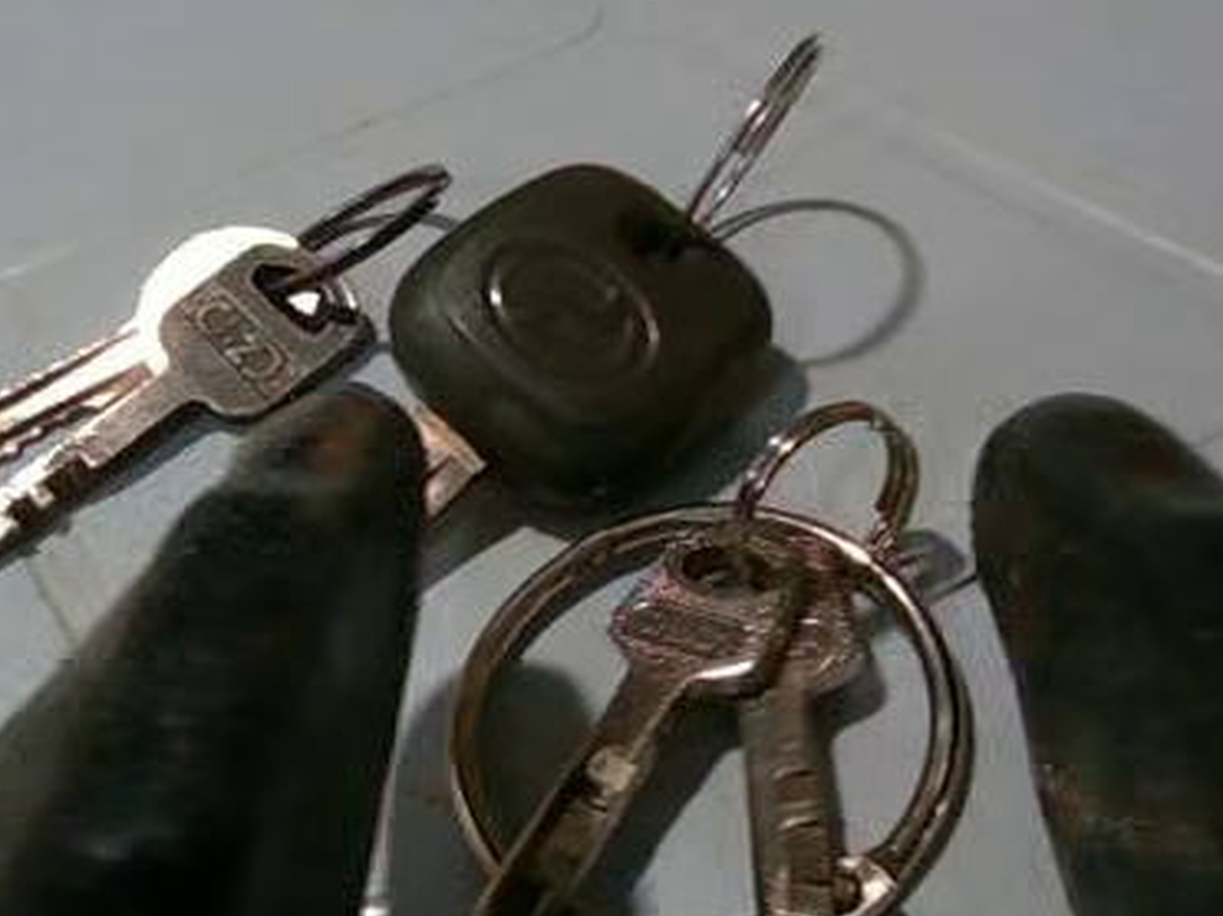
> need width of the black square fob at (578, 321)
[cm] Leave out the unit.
3.2
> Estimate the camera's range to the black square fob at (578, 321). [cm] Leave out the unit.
12.6
